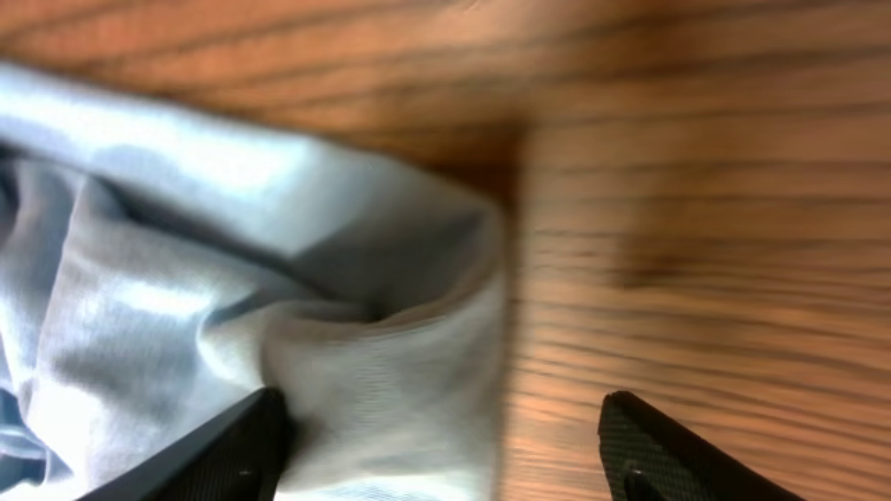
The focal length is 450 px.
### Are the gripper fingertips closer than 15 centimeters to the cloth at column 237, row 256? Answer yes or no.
Yes

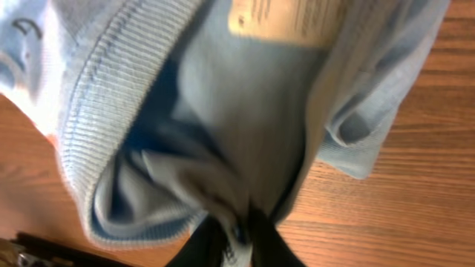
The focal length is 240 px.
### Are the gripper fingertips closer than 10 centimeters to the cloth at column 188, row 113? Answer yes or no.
Yes

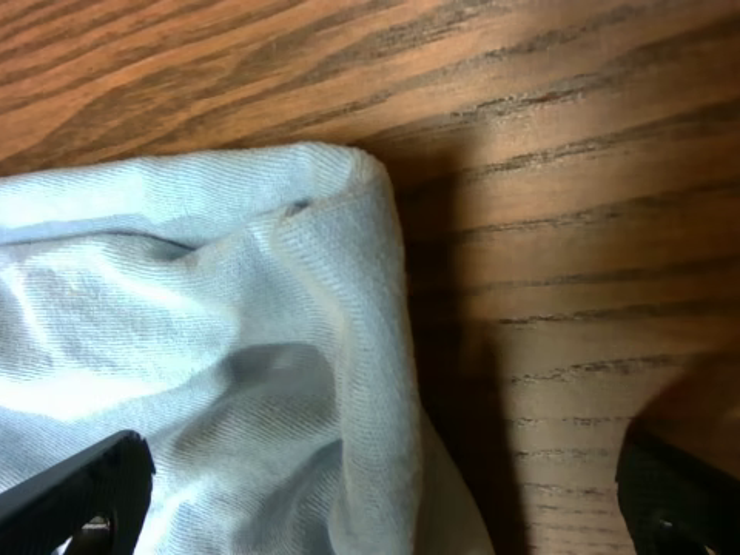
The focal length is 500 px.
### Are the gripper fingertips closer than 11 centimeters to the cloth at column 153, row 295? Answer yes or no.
Yes

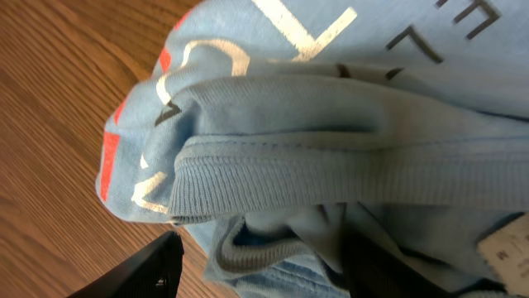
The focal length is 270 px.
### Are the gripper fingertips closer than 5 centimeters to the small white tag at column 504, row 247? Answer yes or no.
No

